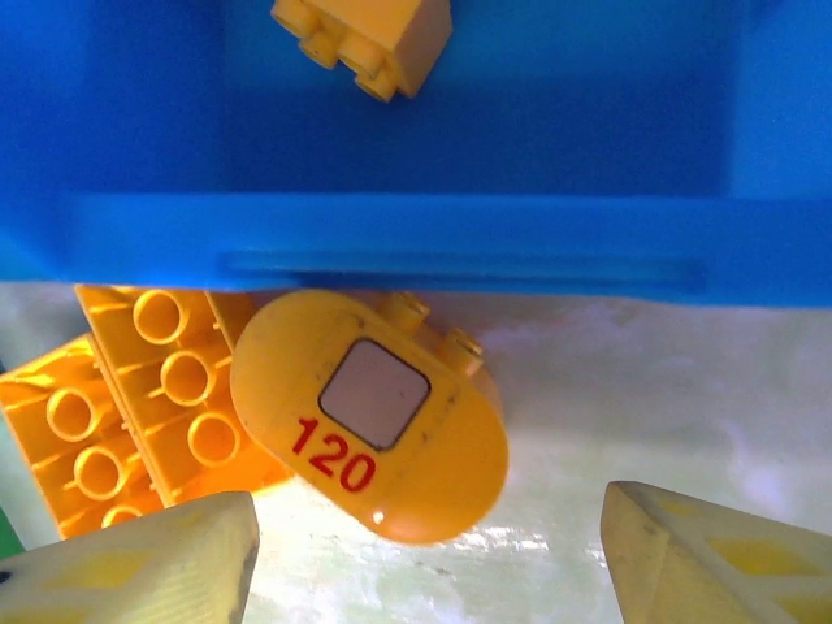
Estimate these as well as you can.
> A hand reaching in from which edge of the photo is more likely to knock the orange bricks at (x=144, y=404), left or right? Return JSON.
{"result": "left"}
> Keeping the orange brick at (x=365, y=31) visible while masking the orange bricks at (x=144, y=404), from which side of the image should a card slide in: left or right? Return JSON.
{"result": "left"}
